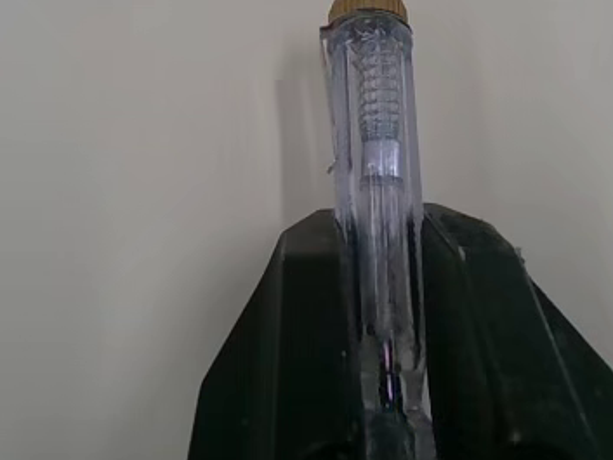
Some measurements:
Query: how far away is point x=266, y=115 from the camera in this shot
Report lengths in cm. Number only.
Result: 11.4
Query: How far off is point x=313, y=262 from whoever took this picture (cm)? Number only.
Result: 7.9
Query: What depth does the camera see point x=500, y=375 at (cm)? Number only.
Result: 6.4
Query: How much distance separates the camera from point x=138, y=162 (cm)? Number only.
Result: 11.1
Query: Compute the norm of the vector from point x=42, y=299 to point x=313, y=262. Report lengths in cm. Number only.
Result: 4.8
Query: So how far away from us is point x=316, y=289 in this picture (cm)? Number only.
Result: 7.5
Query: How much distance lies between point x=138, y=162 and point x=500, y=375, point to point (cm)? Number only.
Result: 6.9
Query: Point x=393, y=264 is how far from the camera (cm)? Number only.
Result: 9.1
